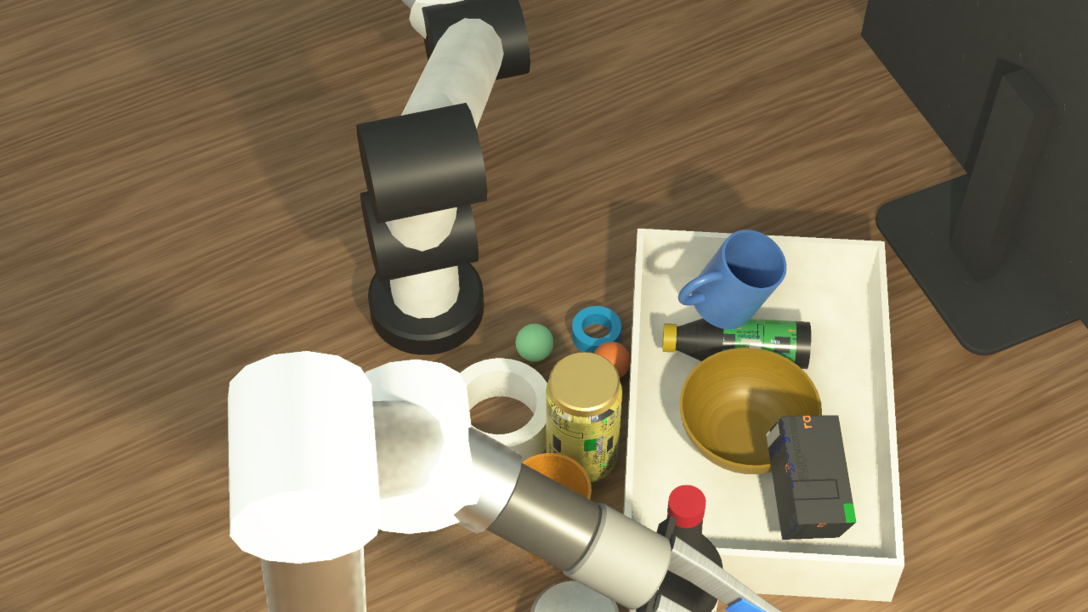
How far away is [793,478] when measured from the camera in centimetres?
159.7

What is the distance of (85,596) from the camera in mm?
1642

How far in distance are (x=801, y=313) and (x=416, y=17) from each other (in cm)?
52.9

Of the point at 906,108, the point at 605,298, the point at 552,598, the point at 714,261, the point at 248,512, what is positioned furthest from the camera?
the point at 906,108

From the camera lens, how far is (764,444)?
1.732 metres

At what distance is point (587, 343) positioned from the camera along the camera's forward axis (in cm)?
179.0

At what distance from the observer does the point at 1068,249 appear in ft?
5.581

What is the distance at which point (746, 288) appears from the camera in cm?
168.4

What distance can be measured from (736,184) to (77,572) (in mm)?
830

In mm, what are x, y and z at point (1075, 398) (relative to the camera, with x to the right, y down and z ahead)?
(552, 96, 1772)

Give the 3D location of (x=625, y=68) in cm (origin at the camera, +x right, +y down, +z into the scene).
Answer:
(9.7, -28.5, 204.7)

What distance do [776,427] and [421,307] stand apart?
39.4cm

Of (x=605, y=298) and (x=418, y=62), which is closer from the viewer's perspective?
(x=605, y=298)

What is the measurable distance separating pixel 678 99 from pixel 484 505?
3.089ft

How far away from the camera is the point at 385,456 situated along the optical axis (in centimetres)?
103.1

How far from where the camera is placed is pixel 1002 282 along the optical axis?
6.059 ft

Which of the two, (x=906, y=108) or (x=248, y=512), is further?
(x=906, y=108)
